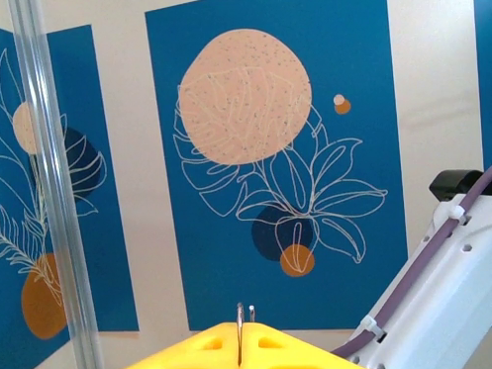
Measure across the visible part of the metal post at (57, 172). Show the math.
Physical size ≈ 5.7 cm
Endpoints: (39, 176), (69, 171)
Size in the image = √((69 - 39)² + (176 - 171)²) = 30 px
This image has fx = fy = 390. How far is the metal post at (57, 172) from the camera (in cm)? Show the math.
Distance from the camera = focal length · physical size / size in the image = 390 · 5.7 / 30 = 74.1 cm
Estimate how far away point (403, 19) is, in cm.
61.8
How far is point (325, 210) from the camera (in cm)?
68.7
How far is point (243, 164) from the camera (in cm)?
71.0
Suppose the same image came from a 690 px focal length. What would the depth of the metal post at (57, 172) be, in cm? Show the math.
Distance from the camera = focal length · physical size / size in the image = 690 · 5.7 / 30 = 131.1 cm
